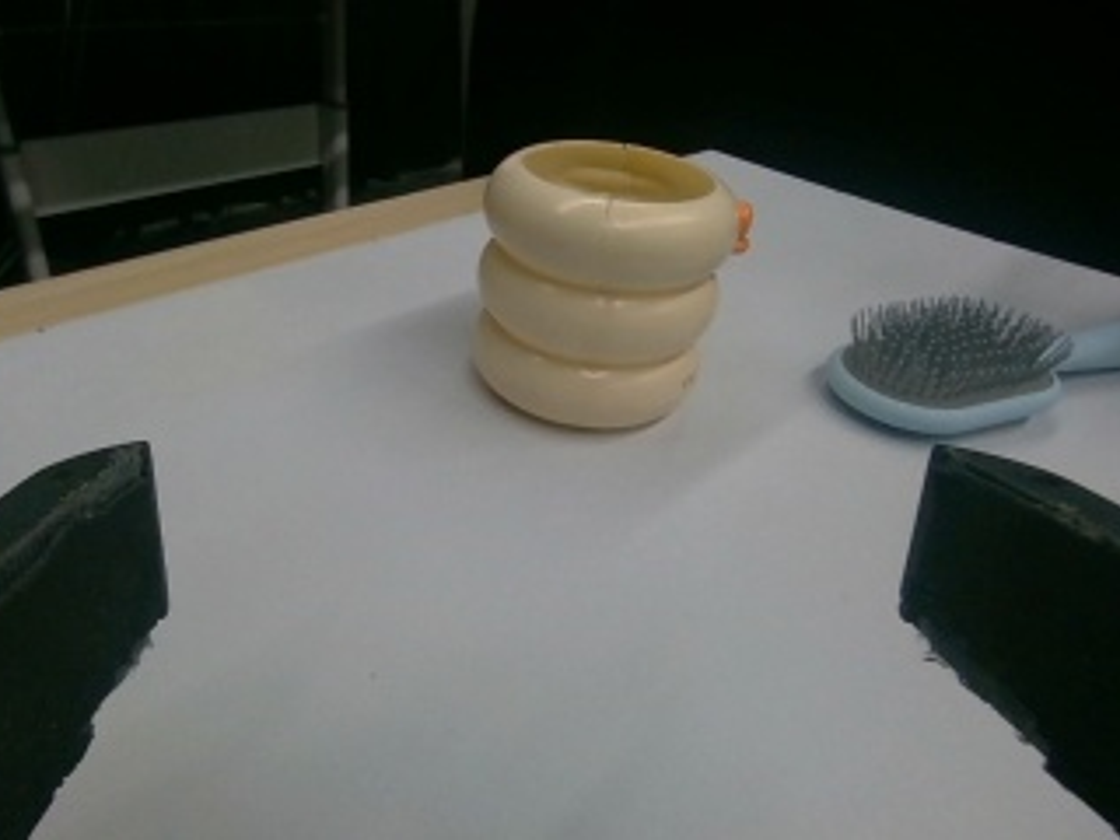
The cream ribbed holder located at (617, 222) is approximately 9.6 centimeters in width.
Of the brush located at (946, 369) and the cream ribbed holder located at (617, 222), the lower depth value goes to the cream ribbed holder.
